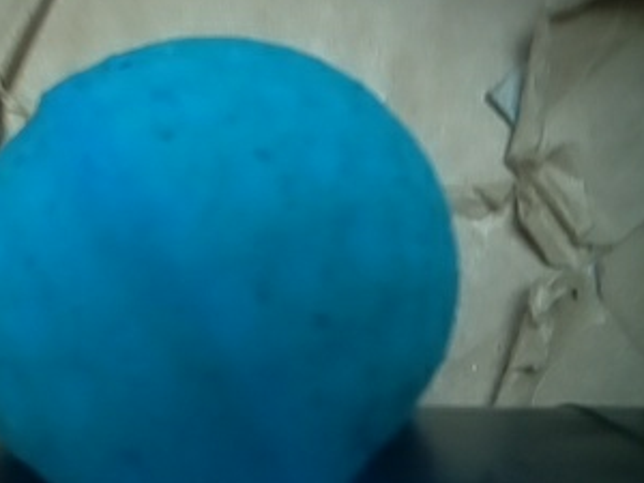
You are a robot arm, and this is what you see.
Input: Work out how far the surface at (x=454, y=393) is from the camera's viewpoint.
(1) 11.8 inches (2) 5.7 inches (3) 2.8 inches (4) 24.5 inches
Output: 2
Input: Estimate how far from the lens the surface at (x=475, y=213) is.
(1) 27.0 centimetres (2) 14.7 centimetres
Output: 2
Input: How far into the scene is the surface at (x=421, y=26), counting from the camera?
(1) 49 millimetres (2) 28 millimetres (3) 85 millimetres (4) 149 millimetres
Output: 4
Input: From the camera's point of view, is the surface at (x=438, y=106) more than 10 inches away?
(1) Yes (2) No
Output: 2
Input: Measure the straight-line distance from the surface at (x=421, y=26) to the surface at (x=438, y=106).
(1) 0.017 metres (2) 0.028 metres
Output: 1
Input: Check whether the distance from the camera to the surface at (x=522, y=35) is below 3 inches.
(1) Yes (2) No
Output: 2
